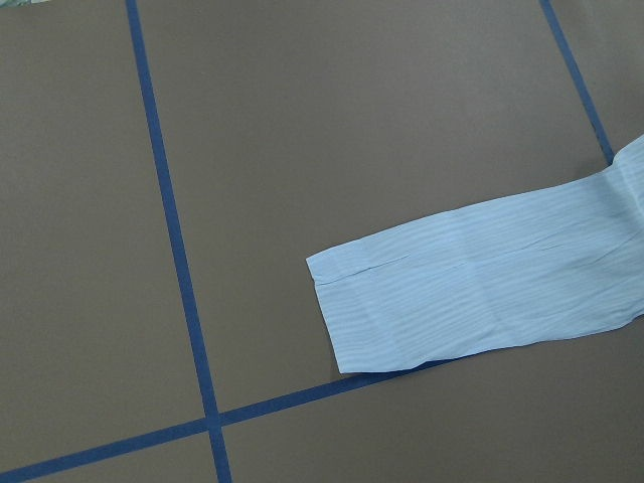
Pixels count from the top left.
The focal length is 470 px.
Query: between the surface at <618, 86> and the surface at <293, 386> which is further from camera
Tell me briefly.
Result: That's the surface at <618, 86>.
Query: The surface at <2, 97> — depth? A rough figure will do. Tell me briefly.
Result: I'd estimate 402 mm.
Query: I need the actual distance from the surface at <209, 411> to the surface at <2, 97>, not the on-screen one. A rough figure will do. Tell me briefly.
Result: That's roughly 321 mm.
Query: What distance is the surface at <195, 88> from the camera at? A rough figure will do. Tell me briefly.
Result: 418 mm from the camera.
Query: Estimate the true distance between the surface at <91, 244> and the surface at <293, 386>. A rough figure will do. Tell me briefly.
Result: Roughly 200 mm in a straight line.
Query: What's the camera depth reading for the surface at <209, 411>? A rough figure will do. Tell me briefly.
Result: The camera is 358 mm from the surface at <209, 411>.
